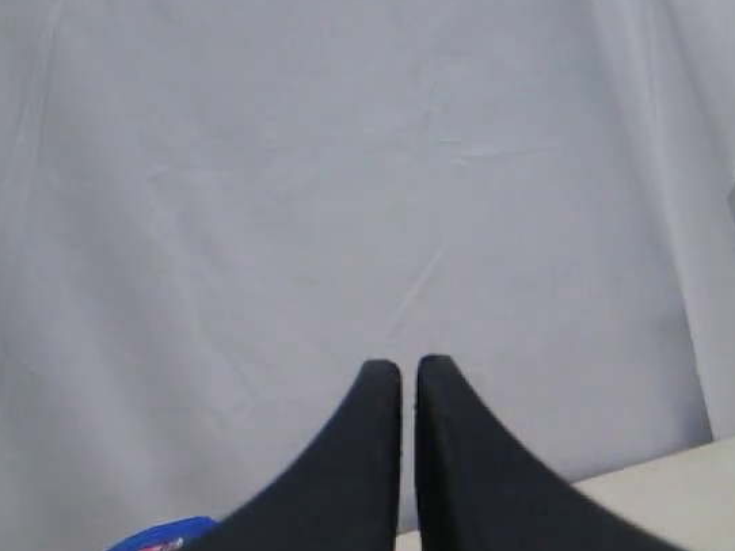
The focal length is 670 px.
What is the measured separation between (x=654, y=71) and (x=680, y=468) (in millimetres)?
396

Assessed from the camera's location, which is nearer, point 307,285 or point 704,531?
point 704,531

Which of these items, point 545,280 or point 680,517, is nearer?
point 680,517

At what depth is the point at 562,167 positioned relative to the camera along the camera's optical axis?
71.5 centimetres

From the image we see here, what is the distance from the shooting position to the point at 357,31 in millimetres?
713

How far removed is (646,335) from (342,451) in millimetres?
705

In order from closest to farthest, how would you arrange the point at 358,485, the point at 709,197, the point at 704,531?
the point at 358,485 → the point at 704,531 → the point at 709,197

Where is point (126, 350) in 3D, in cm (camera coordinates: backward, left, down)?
(-74.8, 26.4, 8.2)

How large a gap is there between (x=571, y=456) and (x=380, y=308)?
0.869 ft

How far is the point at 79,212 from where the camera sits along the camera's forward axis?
2.424ft

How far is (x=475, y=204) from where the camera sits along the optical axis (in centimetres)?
72.3

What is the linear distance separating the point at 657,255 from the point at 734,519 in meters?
0.27

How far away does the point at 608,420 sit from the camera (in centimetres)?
73.3

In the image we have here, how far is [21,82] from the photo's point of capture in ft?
2.40

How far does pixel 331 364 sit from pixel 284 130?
261 millimetres

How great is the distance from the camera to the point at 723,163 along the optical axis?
65.7cm

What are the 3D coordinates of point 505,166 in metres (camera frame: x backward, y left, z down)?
(-0.718, -0.149, -0.119)

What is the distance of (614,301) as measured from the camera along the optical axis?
2.358 feet

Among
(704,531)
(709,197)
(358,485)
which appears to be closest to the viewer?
(358,485)

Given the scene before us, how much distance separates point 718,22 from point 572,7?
0.15 meters

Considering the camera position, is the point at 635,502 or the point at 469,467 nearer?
the point at 469,467

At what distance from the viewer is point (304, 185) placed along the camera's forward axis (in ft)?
2.39

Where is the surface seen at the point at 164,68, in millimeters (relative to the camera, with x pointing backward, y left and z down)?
(-724, 219, -224)
